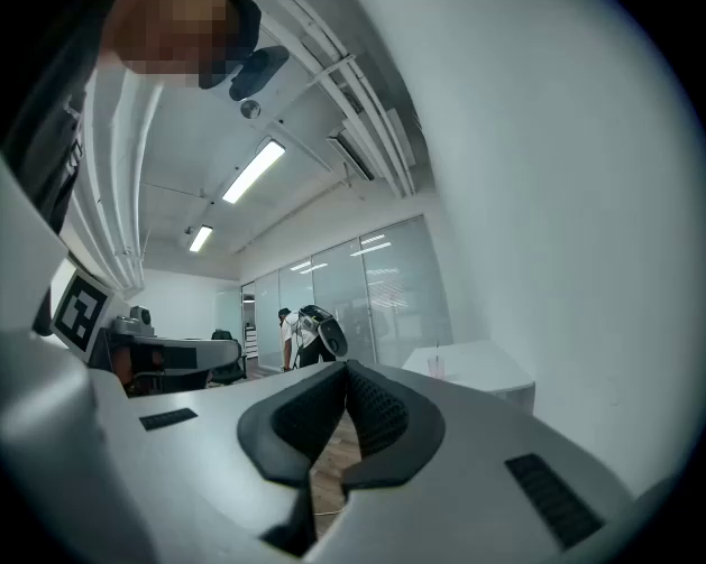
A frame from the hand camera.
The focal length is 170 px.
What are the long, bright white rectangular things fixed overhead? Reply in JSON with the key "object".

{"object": "ceiling lights"}

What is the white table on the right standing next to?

The white table on the right is next to a plain, pale wall.

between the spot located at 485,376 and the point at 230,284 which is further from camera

the point at 230,284

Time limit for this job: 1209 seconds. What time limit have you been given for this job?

The time limit for this job is 1209 seconds.

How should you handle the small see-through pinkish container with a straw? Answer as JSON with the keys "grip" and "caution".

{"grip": "close gently around the sides and keep it upright", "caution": "avoid squeezing hard or knocking the straw, as it may hold liquid"}

